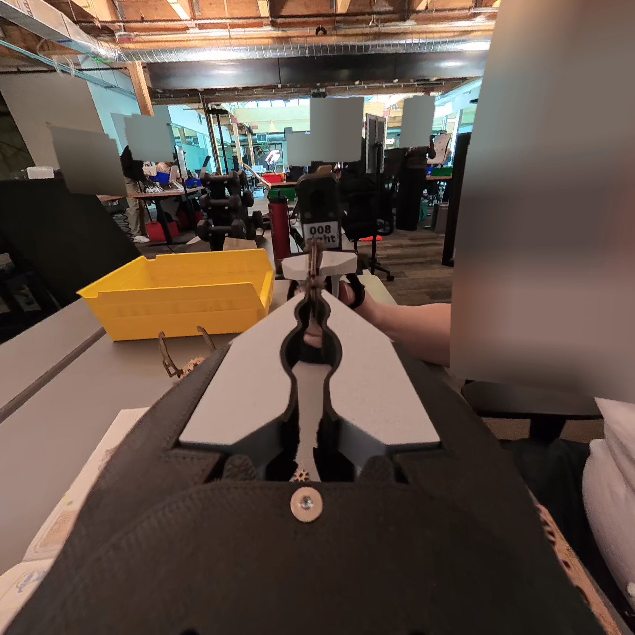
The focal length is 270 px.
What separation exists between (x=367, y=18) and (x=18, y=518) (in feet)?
21.69

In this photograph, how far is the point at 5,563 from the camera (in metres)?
0.21

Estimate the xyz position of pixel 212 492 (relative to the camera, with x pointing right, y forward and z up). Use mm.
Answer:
(-20, 52, -33)

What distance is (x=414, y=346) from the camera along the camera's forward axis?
1.247 feet

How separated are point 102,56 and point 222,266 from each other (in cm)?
632.9

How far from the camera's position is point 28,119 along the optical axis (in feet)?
16.05

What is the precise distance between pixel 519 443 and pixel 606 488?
137mm

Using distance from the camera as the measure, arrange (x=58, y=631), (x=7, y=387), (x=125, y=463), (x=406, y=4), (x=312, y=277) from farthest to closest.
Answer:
(x=406, y=4), (x=7, y=387), (x=312, y=277), (x=125, y=463), (x=58, y=631)

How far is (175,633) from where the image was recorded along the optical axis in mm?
38

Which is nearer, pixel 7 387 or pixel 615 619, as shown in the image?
pixel 615 619

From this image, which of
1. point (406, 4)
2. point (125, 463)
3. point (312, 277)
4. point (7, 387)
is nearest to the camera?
point (125, 463)

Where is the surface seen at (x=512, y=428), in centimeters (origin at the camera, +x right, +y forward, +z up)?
(79.5, 112.2, -45.5)

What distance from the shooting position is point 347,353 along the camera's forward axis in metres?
0.09

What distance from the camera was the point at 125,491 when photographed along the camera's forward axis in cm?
5.6

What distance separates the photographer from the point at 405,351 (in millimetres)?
92

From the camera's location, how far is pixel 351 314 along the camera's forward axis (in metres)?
0.11

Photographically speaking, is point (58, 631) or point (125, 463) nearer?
point (58, 631)

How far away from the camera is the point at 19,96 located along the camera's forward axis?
477.5 centimetres

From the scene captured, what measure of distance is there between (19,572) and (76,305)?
2.002ft

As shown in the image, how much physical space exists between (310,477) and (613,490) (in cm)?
32.1

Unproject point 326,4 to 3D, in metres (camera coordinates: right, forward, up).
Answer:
(0.147, 4.260, 4.945)

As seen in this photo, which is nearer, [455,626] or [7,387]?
[455,626]

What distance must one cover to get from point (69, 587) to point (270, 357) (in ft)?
0.20
